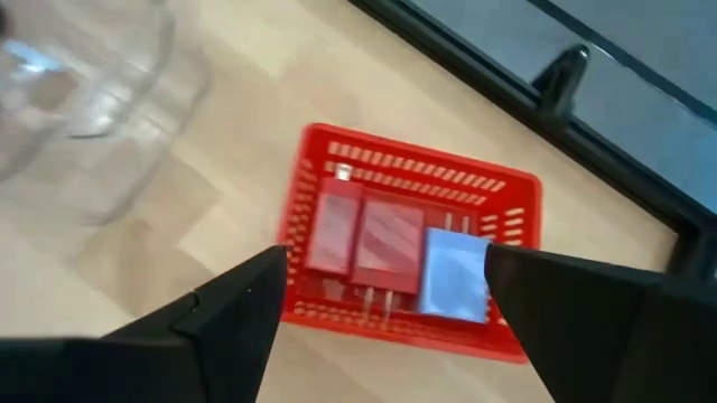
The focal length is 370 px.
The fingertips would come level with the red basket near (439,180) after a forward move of 14.0 cm.
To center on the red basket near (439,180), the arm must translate right.
